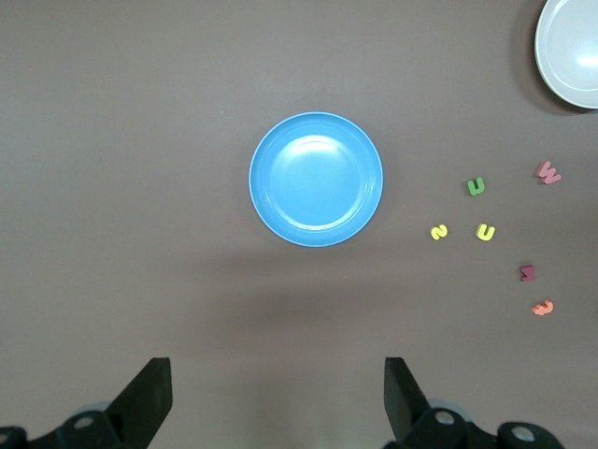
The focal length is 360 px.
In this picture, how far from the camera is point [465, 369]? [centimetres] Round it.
about 61 centimetres
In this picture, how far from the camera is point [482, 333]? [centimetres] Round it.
about 60 centimetres
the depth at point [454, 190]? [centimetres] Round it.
about 56 centimetres
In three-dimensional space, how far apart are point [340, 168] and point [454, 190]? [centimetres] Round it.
about 18 centimetres
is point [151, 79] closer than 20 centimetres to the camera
no
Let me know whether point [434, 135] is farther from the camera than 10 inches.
yes
